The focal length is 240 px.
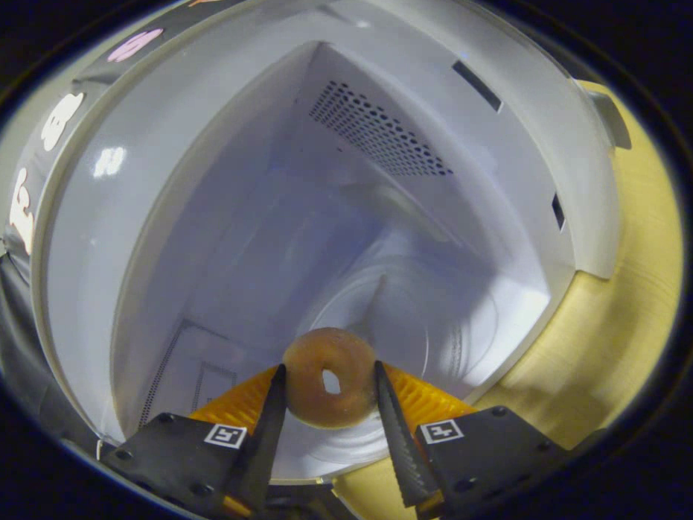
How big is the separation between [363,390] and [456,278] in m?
0.11

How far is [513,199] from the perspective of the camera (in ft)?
0.23

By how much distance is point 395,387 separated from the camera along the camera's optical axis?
4.10 inches

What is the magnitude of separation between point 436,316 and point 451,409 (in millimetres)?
97

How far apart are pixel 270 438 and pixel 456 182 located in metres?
0.14

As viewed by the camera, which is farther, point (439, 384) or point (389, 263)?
point (389, 263)

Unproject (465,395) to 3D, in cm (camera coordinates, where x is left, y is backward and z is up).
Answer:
(-7.8, -11.5, -9.7)

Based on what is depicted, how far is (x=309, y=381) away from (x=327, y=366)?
0.050 feet

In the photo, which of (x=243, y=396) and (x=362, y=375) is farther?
(x=362, y=375)

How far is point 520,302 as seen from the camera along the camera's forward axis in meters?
0.12

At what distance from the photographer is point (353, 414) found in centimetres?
10.4

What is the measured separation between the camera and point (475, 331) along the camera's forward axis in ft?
0.45

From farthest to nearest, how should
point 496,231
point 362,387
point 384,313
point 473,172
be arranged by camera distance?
1. point 384,313
2. point 362,387
3. point 496,231
4. point 473,172

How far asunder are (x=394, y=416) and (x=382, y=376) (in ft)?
0.12

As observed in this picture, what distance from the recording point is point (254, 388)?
3.80 inches

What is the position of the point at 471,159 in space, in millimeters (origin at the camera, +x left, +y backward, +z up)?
(-41, -63, 37)

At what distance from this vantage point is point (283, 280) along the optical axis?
10.83 inches

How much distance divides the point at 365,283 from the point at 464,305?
0.12 m

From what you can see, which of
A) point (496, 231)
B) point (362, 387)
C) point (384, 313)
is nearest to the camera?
point (496, 231)

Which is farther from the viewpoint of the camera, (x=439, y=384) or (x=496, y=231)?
(x=439, y=384)

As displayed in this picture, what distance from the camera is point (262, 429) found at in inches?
2.58

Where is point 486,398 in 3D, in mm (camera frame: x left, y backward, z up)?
(-112, -132, -120)

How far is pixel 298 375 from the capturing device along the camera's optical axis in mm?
120
